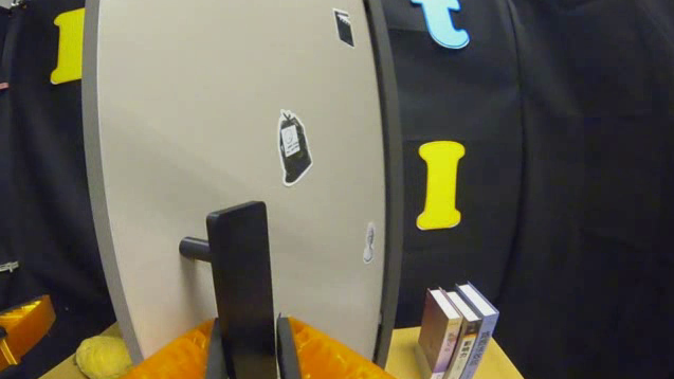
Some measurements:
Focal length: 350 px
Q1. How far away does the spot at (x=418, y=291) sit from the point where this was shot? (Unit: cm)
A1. Roughly 119.6 cm.

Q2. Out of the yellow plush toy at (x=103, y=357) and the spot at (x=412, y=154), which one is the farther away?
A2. The spot at (x=412, y=154).

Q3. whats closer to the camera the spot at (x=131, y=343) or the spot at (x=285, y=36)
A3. The spot at (x=131, y=343).

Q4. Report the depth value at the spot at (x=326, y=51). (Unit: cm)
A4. Roughly 29.0 cm.

